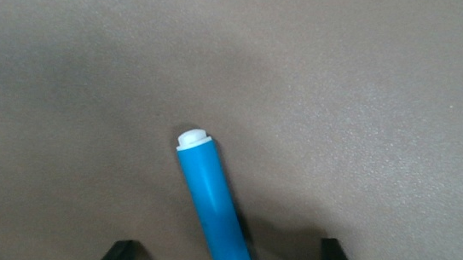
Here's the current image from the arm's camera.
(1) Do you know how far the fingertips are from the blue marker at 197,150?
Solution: about 0.062 meters
